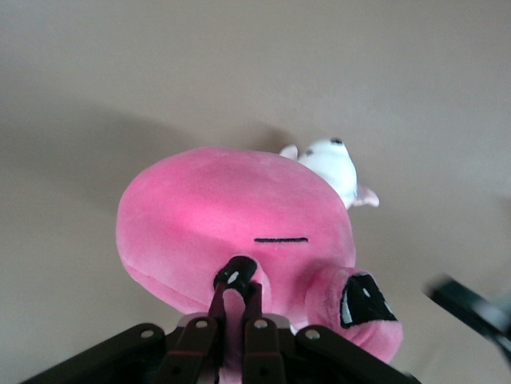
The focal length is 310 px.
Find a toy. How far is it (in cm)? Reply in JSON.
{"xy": [327, 158], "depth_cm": 41.9}
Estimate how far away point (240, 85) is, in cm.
48.4
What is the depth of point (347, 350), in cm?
10.2
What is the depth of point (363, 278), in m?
0.178
